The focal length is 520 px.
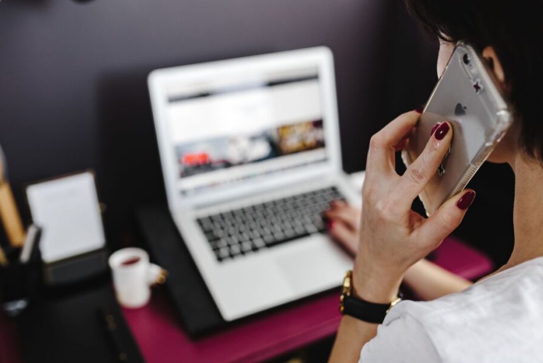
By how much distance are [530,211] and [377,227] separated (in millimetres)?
158

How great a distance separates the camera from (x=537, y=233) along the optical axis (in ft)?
1.63

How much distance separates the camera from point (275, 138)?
3.85 feet

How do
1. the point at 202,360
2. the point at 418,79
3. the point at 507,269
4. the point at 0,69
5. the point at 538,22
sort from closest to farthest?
the point at 538,22, the point at 507,269, the point at 202,360, the point at 0,69, the point at 418,79

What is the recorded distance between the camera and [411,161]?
0.65 meters

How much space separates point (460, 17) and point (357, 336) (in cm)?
39

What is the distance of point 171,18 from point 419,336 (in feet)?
2.94

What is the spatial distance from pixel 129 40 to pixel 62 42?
13 cm

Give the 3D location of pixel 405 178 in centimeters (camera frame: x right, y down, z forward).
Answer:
(14, 0, 55)

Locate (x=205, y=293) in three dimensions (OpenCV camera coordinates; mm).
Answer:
(-117, 199, 922)

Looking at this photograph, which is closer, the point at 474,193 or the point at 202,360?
the point at 474,193

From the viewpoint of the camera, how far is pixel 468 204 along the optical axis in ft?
1.73

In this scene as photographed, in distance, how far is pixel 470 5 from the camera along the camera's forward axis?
0.44 m

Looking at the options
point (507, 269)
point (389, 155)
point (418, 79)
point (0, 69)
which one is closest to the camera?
point (507, 269)

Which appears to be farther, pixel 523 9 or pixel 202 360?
pixel 202 360

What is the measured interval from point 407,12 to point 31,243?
0.75 m

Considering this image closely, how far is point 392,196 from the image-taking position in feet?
1.86

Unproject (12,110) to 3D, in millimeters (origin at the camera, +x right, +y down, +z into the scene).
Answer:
(-516, -141, 1034)

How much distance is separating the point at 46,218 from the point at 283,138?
0.53 metres

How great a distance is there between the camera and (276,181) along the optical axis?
46.6 inches

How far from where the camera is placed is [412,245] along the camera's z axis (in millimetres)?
574

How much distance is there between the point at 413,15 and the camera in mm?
530

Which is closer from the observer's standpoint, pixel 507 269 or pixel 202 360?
pixel 507 269
